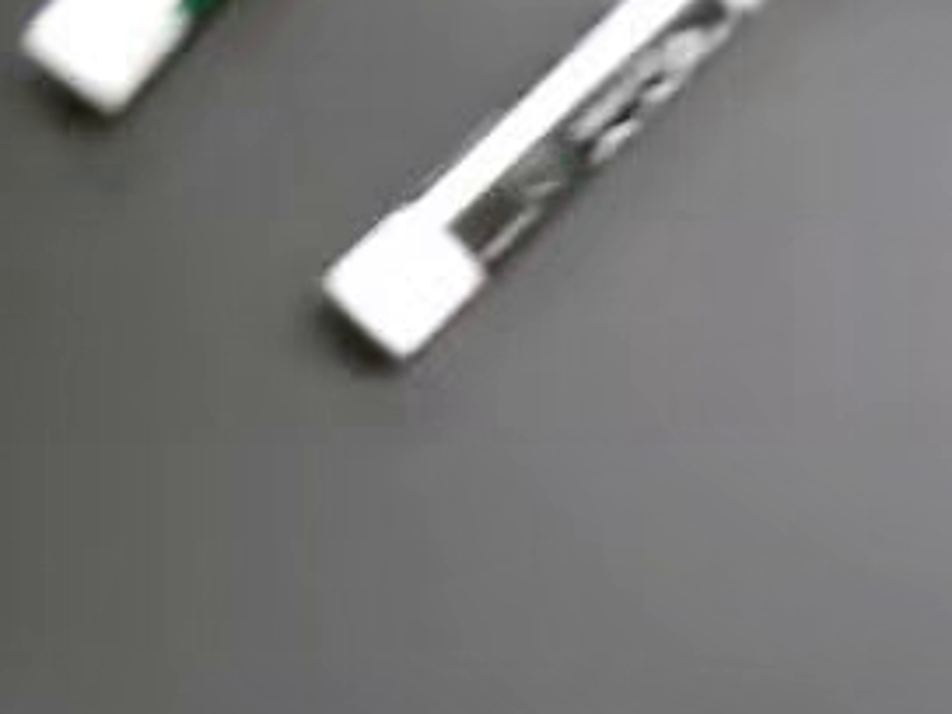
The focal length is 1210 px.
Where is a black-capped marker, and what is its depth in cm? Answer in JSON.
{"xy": [425, 264], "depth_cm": 18.3}
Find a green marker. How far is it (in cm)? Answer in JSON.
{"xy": [127, 5], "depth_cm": 19.0}
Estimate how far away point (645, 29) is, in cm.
18.8
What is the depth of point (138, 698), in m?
0.192
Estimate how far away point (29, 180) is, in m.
0.203
